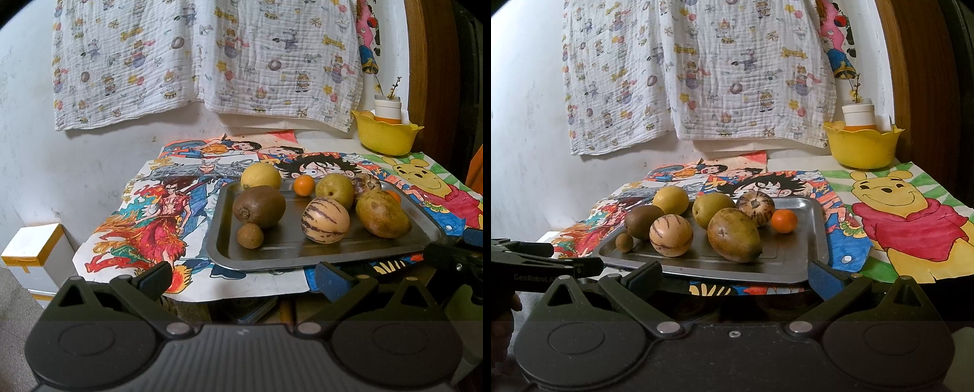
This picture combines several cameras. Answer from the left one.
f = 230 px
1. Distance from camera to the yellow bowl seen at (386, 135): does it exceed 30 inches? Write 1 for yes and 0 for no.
0
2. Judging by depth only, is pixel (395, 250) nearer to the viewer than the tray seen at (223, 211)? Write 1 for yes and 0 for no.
1
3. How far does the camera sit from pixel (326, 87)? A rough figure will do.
About 53 centimeters from the camera.
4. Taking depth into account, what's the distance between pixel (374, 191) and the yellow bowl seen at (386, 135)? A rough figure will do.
The distance is about 35 centimeters.
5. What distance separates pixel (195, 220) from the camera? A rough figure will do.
30 centimeters or so.
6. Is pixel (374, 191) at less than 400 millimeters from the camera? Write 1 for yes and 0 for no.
1
